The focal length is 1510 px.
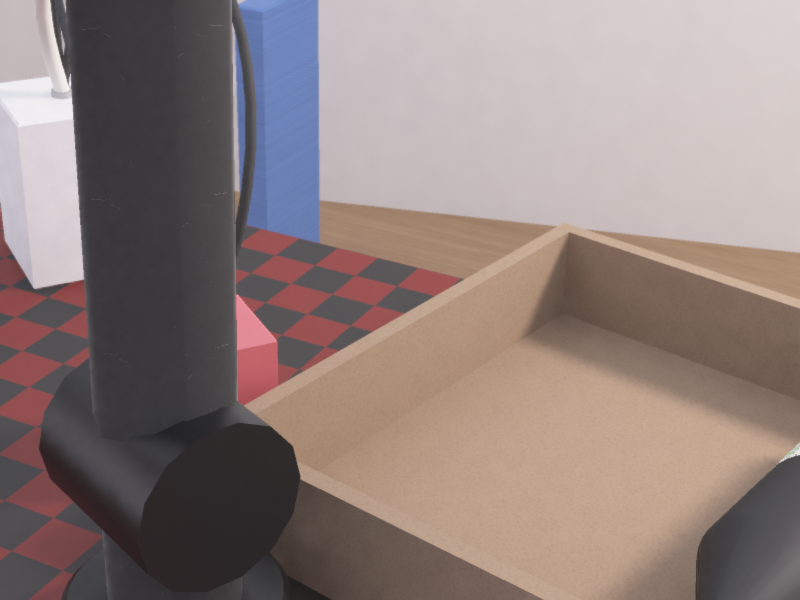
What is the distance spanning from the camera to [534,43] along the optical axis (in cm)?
325.8

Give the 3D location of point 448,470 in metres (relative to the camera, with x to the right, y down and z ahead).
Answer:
(0.032, 0.114, 1.008)

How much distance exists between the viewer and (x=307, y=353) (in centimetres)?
115.1

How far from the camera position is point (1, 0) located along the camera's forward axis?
11.454ft

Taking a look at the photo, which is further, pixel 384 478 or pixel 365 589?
pixel 384 478

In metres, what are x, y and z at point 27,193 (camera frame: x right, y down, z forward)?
(-0.295, -0.084, 1.195)

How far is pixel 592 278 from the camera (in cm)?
117.8

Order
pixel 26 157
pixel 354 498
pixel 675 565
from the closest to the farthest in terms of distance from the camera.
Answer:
1. pixel 354 498
2. pixel 675 565
3. pixel 26 157

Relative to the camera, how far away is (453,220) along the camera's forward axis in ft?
11.341

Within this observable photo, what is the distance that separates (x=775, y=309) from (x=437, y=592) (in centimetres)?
38.8

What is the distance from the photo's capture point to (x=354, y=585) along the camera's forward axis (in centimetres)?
87.2

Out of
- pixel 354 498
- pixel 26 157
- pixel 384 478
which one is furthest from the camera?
pixel 26 157

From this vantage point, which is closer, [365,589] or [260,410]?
[365,589]

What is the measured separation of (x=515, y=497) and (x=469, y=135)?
2.457 meters

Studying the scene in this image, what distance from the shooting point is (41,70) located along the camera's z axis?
355.0cm

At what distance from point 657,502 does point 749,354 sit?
0.183 metres

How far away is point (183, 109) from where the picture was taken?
67.8cm

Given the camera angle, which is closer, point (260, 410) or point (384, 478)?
point (260, 410)

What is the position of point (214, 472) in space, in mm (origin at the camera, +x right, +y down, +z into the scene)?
(-92, 86, 752)

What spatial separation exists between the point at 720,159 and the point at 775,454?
2.329m

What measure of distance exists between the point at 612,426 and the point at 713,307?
0.130m

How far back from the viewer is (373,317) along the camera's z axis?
1.204 meters

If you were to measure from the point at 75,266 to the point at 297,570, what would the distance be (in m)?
0.439
